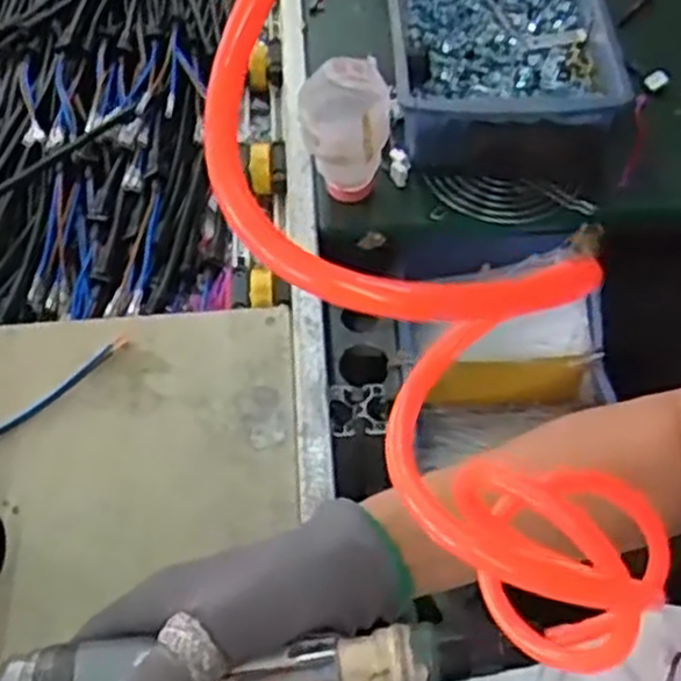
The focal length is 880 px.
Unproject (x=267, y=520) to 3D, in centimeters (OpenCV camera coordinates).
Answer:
(-4.7, 11.6, 57.5)

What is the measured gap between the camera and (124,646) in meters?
0.386

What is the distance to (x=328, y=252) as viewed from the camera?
0.700 meters

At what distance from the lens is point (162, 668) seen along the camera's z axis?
345 millimetres

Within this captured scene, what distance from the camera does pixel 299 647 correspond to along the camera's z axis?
1.244 ft

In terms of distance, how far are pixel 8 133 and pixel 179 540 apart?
47.1 centimetres

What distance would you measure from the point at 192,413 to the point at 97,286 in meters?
0.184

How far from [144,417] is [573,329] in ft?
1.101

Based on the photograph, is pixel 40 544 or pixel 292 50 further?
pixel 292 50

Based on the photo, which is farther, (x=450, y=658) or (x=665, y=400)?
(x=665, y=400)

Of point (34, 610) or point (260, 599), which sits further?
point (34, 610)

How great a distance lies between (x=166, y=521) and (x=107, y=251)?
267 mm

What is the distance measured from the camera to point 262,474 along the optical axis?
0.590 metres

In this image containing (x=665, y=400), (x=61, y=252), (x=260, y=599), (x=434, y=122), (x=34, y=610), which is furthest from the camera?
(x=61, y=252)

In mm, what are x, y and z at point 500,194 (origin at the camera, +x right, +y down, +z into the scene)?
(131, -120, 715)

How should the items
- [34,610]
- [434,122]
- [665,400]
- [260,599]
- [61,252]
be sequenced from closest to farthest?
[260,599]
[665,400]
[34,610]
[434,122]
[61,252]

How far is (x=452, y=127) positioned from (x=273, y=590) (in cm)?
41.9

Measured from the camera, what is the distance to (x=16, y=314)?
0.729 metres

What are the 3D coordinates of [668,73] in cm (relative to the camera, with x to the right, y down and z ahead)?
(29.5, -23.9, 77.2)

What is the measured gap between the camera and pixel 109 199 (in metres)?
0.771

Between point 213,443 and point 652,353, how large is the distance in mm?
663

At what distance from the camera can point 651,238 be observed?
785 millimetres

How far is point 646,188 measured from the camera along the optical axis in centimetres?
70.9
